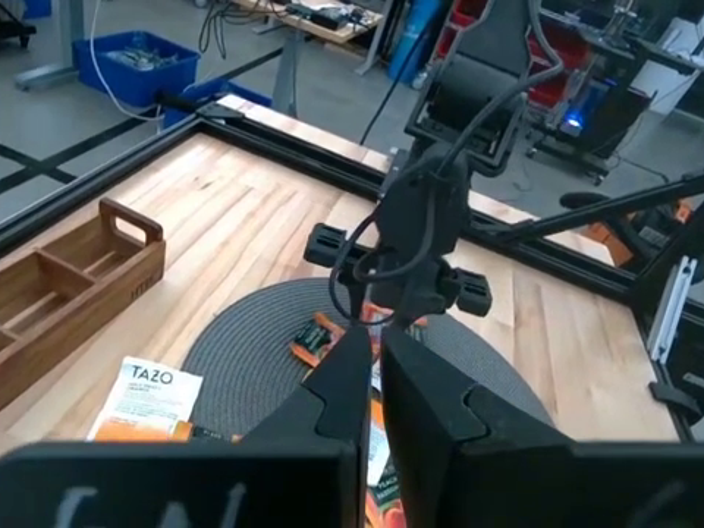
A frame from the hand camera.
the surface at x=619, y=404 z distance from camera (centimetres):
54.9
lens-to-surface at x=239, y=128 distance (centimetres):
77.2
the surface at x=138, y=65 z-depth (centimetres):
261.4
